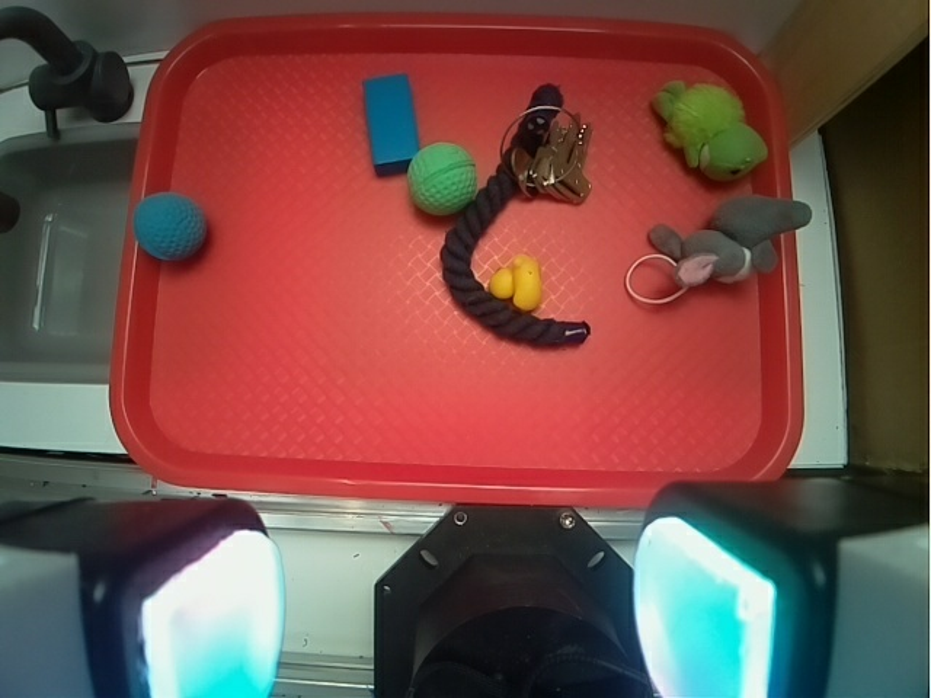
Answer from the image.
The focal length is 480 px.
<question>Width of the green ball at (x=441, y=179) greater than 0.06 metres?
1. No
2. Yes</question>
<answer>1</answer>
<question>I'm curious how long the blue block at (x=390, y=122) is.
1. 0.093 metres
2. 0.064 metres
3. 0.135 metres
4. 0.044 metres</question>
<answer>2</answer>
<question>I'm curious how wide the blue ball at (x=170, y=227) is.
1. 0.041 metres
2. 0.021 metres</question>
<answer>1</answer>
